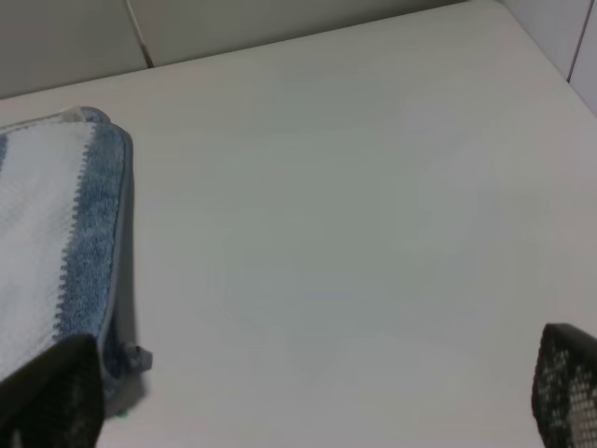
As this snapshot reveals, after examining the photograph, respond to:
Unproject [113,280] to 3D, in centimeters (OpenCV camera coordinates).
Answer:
(-14.9, 4.3, 45.3)

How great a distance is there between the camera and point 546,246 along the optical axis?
1.460 ft

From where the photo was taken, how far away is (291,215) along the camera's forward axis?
0.492m

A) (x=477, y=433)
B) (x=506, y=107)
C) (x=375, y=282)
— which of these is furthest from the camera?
(x=506, y=107)

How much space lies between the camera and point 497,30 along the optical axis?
2.077 feet

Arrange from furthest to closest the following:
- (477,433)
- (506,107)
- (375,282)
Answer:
(506,107), (375,282), (477,433)

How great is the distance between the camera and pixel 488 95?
0.565 meters

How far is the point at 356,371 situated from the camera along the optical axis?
0.395m

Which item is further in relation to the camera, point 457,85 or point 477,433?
point 457,85

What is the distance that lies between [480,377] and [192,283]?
227mm

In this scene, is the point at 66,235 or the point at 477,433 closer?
the point at 477,433

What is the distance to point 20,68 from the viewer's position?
2.109 ft

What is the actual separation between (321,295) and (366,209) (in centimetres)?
9.4

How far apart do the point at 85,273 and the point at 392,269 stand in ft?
0.803

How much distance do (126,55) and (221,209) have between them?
0.267 metres

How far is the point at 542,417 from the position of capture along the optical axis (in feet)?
0.356

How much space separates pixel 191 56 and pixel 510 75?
355 millimetres

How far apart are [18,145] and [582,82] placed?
0.554m

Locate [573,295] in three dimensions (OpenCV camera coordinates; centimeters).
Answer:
(19.7, 5.0, 41.6)

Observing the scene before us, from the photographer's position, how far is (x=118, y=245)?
481mm

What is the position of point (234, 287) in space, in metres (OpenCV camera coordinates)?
(-0.053, 0.049, 0.450)

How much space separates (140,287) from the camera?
45.8 centimetres

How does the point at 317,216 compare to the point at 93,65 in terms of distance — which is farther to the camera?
the point at 93,65
